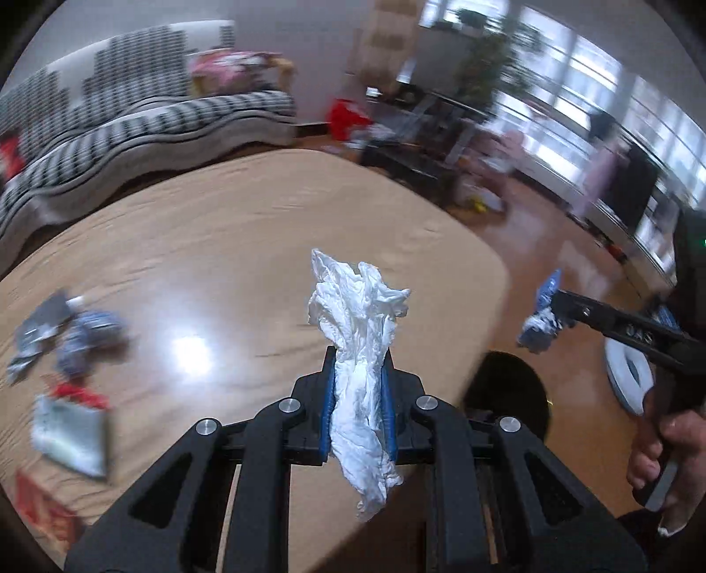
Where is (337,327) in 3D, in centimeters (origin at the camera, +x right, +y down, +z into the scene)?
(-0.7, 1.7, 10.7)

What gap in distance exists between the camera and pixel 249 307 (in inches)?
9.27

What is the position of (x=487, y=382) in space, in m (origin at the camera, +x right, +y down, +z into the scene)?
(0.313, 0.229, 0.552)

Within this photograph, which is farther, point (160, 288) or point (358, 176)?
point (358, 176)

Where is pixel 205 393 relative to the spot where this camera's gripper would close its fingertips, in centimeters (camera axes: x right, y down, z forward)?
(-11.2, 4.8, 4.1)

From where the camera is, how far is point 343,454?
0.248ft

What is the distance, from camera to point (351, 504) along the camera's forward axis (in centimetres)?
13.8

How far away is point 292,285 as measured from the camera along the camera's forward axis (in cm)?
26.4

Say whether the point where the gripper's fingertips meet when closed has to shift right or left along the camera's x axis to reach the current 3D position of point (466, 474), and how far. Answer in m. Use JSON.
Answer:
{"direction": "right", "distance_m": 0.027}

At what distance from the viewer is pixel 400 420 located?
0.243 feet

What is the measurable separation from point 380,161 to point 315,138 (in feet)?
3.471

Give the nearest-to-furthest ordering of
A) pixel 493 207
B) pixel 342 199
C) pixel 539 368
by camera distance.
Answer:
pixel 342 199, pixel 539 368, pixel 493 207

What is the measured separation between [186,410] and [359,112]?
235.7 centimetres

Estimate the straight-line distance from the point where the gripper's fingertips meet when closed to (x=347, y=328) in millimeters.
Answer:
31

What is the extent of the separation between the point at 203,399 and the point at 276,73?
1.226m

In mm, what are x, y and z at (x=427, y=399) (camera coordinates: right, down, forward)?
(23, 36, 79)

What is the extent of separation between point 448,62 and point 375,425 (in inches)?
110.18

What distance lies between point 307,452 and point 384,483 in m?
0.033

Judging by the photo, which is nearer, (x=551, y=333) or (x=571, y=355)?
(x=551, y=333)

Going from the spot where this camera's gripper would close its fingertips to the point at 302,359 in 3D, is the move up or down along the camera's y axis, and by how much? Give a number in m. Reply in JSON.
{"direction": "down", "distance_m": 0.025}

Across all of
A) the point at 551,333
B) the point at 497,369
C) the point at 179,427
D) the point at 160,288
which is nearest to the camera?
the point at 179,427

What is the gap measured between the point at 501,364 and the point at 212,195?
636mm

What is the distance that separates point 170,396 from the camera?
16.1 centimetres

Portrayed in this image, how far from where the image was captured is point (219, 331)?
211 mm

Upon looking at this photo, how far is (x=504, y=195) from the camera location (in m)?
1.629

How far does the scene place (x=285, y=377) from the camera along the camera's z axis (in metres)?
0.197

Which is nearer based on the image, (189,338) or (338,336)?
(338,336)
